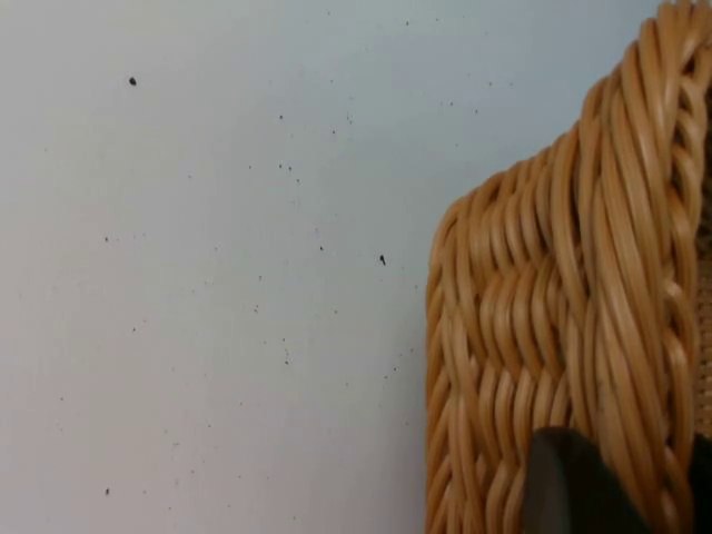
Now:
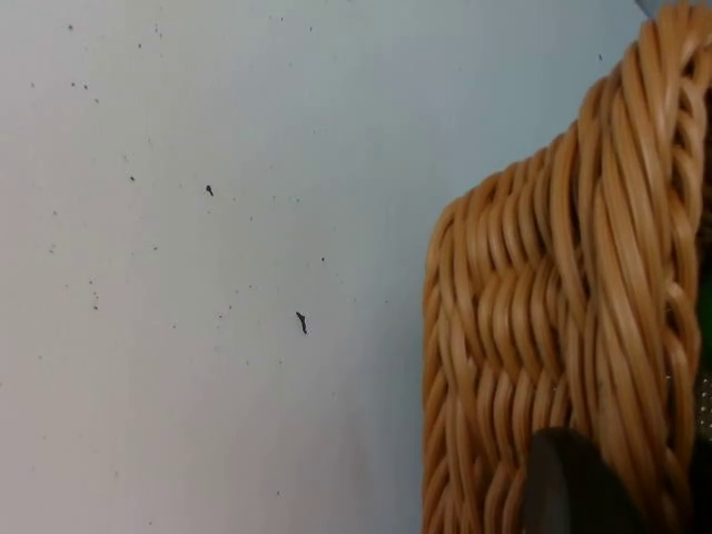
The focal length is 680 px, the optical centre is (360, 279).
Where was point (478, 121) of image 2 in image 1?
hidden
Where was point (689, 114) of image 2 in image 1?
moved
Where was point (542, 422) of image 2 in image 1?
moved
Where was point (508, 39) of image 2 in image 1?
hidden
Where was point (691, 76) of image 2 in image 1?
moved
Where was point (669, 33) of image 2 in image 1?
moved
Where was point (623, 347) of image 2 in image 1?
moved
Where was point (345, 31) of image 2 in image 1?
[508, 112]
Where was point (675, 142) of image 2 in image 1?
moved
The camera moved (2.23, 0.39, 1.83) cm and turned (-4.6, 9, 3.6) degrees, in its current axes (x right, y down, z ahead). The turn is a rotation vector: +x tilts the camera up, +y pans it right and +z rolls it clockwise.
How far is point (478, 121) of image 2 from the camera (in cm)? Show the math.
Same point in image 1: hidden, so can't triangulate
Depth ≈ 43.8 cm
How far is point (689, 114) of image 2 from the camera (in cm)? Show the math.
Same point in image 1: it moved, so can't triangulate
Depth ≈ 12.2 cm
